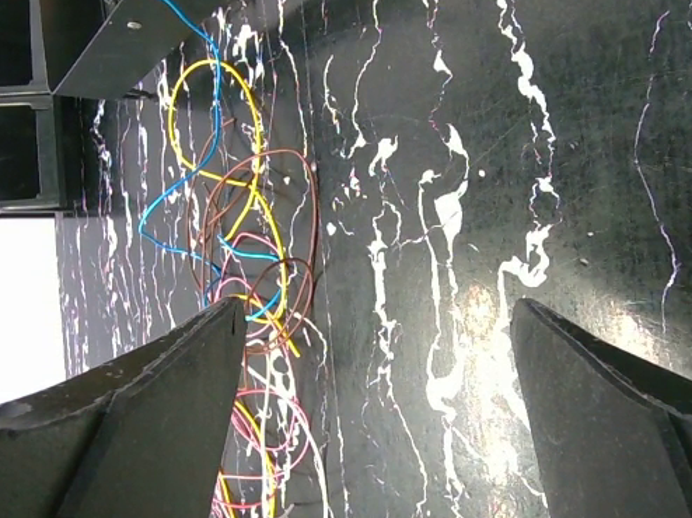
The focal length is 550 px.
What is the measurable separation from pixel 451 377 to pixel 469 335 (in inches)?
0.85

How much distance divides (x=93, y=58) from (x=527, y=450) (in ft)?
1.167

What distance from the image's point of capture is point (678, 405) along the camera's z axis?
7.4 cm

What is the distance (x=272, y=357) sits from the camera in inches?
13.40

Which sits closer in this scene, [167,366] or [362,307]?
[167,366]

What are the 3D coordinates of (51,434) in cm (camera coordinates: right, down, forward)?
(-3.4, 2.0, 6.5)

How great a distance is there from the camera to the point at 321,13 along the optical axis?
283 mm

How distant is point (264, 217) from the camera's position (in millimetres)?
338

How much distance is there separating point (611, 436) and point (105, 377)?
0.270 ft

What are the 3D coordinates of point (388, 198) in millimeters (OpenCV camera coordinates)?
(20, -28, 252)

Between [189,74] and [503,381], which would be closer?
[503,381]

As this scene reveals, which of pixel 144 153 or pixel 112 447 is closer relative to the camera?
pixel 112 447

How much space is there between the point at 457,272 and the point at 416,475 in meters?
0.097

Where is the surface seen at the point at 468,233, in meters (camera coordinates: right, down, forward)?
(0.049, -0.010, 0.218)

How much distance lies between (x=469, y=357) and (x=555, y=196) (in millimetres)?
75

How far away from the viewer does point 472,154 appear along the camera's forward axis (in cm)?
21.3

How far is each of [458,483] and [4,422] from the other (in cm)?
19.7

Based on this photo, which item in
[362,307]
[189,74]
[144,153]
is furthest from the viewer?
[144,153]

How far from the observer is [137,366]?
0.099m

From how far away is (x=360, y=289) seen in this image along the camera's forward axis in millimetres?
271

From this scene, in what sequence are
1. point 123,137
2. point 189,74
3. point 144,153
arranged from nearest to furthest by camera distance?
1. point 189,74
2. point 144,153
3. point 123,137

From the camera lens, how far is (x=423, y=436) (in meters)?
0.245

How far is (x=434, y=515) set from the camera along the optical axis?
24.3 centimetres
